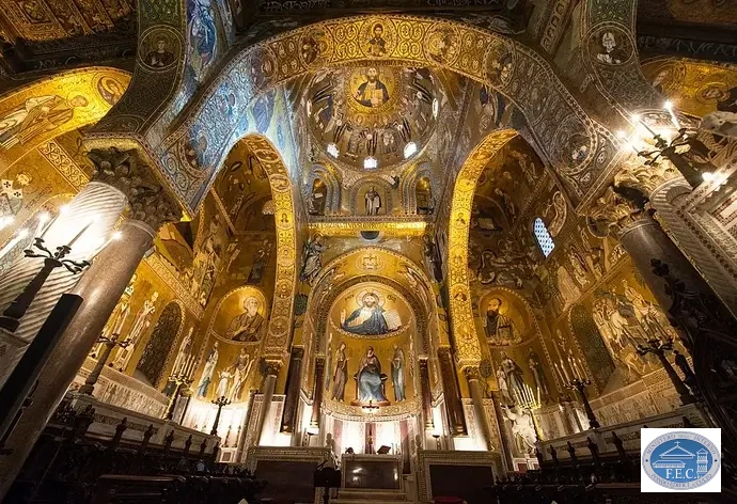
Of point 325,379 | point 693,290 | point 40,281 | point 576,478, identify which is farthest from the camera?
point 325,379

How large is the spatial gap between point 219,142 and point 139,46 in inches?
73.8

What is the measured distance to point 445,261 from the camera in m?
11.8

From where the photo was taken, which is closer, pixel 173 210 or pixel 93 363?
pixel 173 210

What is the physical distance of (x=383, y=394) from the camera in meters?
12.9

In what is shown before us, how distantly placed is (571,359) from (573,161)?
8262 mm

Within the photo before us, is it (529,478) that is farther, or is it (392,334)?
(392,334)

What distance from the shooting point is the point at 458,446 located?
9.17 meters

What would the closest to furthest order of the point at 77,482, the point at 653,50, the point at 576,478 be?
the point at 77,482, the point at 576,478, the point at 653,50

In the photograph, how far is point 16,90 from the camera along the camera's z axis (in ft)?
19.3

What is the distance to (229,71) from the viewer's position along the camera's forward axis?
593 cm

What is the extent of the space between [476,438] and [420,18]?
11.6 meters

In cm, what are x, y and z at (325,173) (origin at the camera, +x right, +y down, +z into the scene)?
(-209, -379, 1456)

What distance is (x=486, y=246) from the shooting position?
14.1 metres

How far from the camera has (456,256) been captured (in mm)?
11406

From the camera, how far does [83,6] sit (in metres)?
6.15

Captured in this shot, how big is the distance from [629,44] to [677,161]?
8.79 ft

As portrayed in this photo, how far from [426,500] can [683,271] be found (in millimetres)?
7792

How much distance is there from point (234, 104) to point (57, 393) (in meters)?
5.56

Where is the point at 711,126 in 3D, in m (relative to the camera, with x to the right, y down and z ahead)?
(3.79, -1.39, 3.33)

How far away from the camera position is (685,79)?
246 inches

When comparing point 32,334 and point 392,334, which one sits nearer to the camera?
point 32,334

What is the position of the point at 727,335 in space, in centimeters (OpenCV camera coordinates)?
(333, 78, 279)
